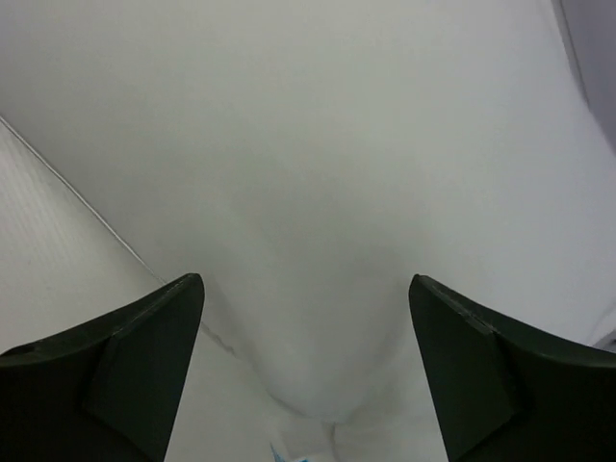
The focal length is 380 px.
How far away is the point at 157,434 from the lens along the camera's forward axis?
0.106m

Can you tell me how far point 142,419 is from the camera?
0.097 m

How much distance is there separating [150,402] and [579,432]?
9.6 centimetres

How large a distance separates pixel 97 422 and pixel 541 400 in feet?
0.278

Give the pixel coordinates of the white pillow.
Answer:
(308,192)

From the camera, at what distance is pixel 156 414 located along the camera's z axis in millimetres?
105

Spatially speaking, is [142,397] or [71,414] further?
[142,397]

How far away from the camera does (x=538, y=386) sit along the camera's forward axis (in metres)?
0.066

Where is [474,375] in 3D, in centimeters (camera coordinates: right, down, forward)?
(4.1, 3.6, 9.1)

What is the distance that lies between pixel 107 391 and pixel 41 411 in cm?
2.0

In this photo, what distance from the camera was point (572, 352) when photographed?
7.2cm

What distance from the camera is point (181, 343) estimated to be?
127mm

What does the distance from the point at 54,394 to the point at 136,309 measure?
0.042m

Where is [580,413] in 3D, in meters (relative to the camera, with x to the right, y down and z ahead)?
(0.041, 0.028, 0.056)

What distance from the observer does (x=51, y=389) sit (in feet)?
0.206

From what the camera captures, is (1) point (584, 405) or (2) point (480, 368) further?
(2) point (480, 368)

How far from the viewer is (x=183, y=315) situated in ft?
0.418

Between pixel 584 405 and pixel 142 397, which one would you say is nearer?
pixel 584 405
